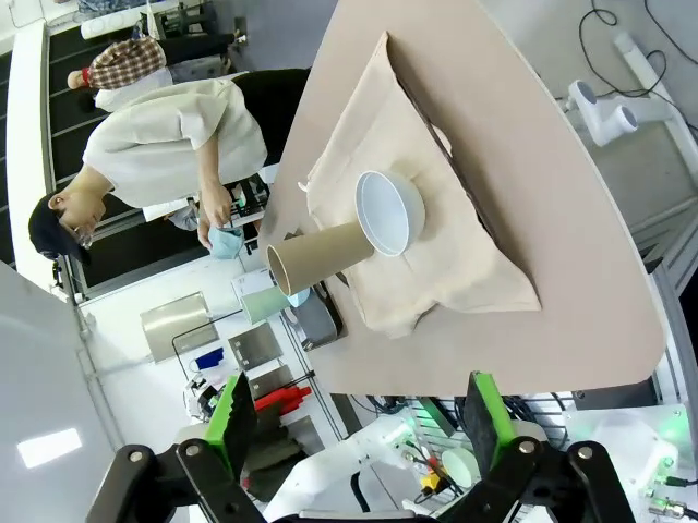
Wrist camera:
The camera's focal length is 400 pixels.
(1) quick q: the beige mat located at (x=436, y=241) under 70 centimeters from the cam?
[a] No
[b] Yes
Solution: [b] Yes
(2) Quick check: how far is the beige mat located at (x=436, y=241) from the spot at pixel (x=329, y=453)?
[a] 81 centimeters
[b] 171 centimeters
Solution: [a] 81 centimeters
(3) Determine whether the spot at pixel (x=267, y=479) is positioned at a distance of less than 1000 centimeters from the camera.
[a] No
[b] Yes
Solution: [b] Yes
